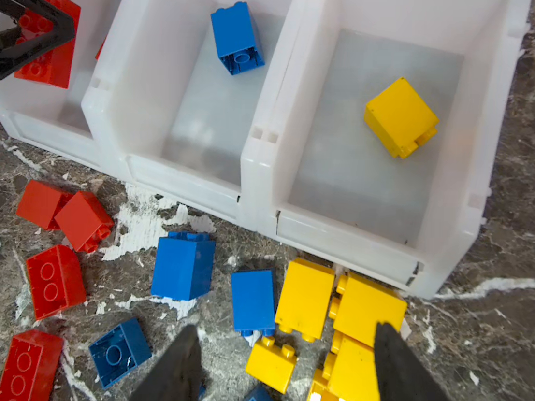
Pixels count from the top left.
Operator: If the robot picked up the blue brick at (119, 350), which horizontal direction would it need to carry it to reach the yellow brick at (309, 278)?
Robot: right
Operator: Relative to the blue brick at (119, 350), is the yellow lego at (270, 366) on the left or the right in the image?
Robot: right
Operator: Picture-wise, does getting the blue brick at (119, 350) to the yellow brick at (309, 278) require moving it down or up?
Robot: up
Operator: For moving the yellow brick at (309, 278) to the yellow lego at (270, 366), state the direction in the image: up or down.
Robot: down
